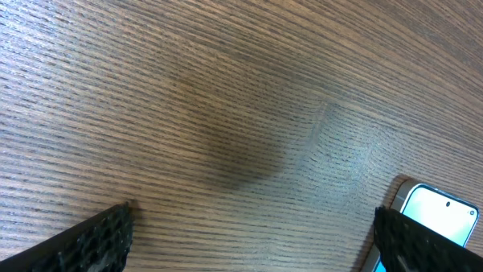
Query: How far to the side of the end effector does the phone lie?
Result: Just about 0.109 m right.
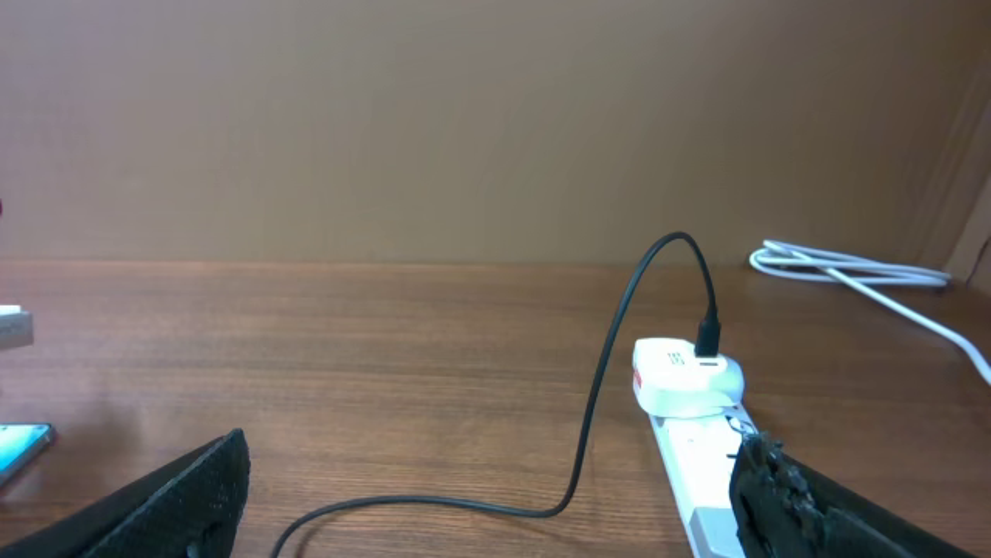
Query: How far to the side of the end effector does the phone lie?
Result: Just about 0.315 m left.
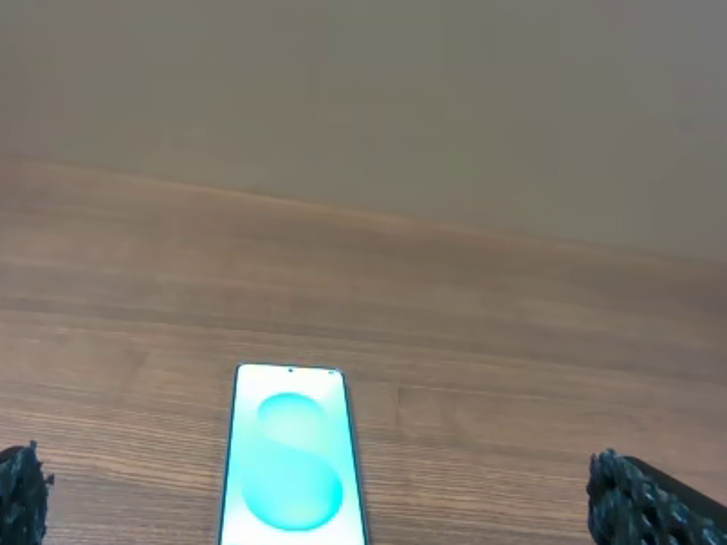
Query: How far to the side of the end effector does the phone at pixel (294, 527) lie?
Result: Just about 0.016 m left.
